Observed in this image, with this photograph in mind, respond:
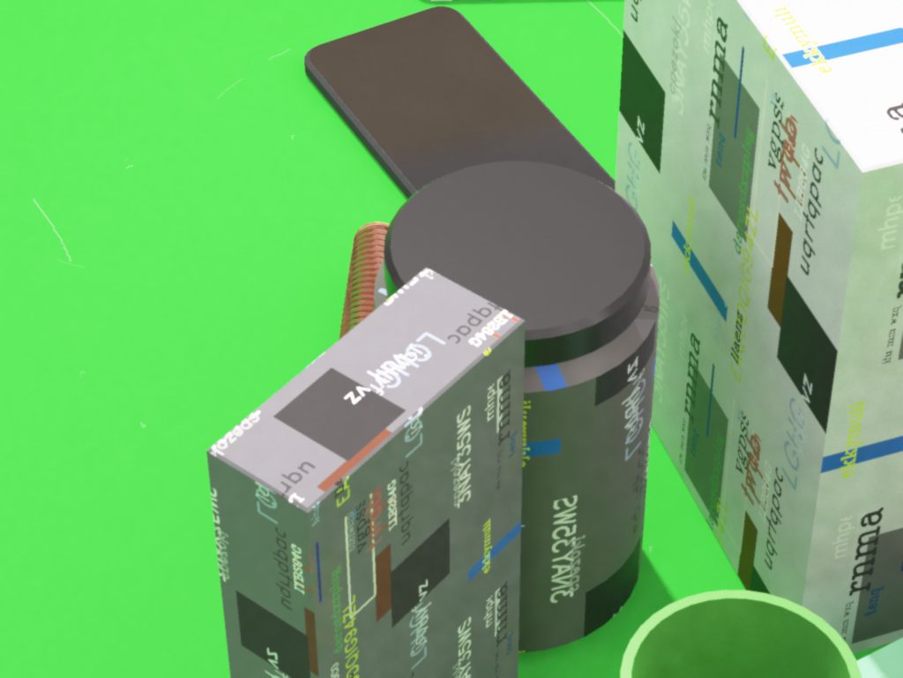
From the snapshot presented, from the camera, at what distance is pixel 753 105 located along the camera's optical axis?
73.2 centimetres

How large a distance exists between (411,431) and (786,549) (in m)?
0.18

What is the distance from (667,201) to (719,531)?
116 millimetres

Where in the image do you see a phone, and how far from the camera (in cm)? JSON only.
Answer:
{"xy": [439, 101], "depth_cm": 101.8}

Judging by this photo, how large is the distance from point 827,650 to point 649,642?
4.9 cm

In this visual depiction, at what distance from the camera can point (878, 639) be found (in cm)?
82.0

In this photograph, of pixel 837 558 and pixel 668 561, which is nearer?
pixel 837 558

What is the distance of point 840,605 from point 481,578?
0.13 m

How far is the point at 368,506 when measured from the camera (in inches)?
26.25

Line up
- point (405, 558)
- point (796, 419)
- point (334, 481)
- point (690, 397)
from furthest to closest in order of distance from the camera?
point (690, 397) > point (796, 419) > point (405, 558) > point (334, 481)

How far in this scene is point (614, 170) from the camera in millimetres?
999

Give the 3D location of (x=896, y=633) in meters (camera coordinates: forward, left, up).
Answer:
(0.821, -0.146, -0.096)

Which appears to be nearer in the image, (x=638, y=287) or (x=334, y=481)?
(x=334, y=481)

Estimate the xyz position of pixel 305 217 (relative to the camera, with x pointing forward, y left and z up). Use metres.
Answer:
(0.979, 0.057, 0.047)

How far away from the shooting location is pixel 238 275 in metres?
0.95

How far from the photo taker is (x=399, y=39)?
104.8cm

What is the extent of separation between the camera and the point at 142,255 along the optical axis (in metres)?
0.96

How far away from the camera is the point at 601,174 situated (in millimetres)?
984
